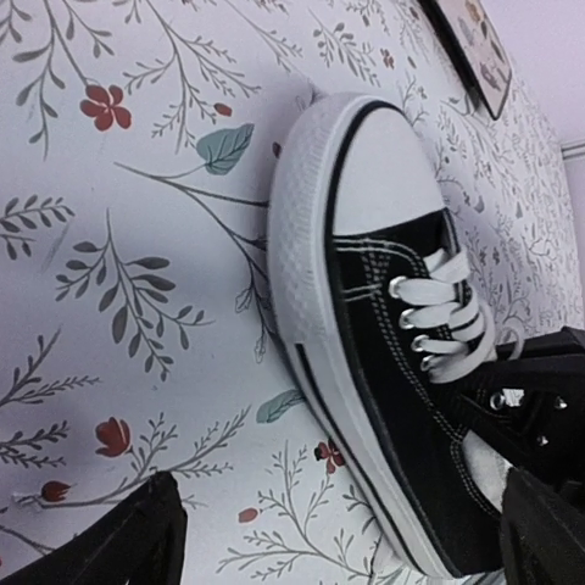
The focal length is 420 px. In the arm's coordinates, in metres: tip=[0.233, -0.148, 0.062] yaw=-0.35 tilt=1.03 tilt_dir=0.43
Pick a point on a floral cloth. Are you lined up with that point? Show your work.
Floral cloth: at (122, 124)
Going straight down, the gripper lands at: (213, 459)
Offset right in the picture ≈ -0.045 m
Offset up in the picture ≈ 0.108 m
Picture right, in the arm's axes = (cos(yaw), sin(yaw)) = (cos(-0.35), sin(-0.35)) = (0.939, -0.343)
Picture up, in the arm's axes = (-sin(yaw), cos(yaw)) = (0.343, 0.939)
Move = offset right × picture right + offset up × picture up = -0.045 × (0.939, -0.343) + 0.108 × (0.343, 0.939) = (-0.005, 0.117) m
Goal = tip + move = (0.233, -0.148) + (-0.005, 0.117) = (0.228, -0.031) m
Length of the move = √((-0.005)² + 0.117²) = 0.117 m
Lined up (within 0.02 m)? 0.117 ≥ 0.02, so no
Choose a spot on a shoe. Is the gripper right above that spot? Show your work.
Shoe: at (383, 323)
Going straight down, the gripper lands at: (213, 459)
Offset right in the picture ≈ 0.048 m
Offset up in the picture ≈ 0.049 m
Picture right, in the arm's axes = (cos(yaw), sin(yaw)) = (cos(-0.35), sin(-0.35)) = (0.939, -0.343)
Picture up, in the arm's axes = (-sin(yaw), cos(yaw)) = (0.343, 0.939)
Move = offset right × picture right + offset up × picture up = 0.048 × (0.939, -0.343) + 0.049 × (0.343, 0.939) = (0.062, 0.030) m
Goal = tip + move = (0.233, -0.148) + (0.062, 0.030) = (0.295, -0.118) m
Length of the move = √(0.062² + 0.030²) = 0.069 m
Lined up (within 0.02 m)? 0.069 ≥ 0.02, so no
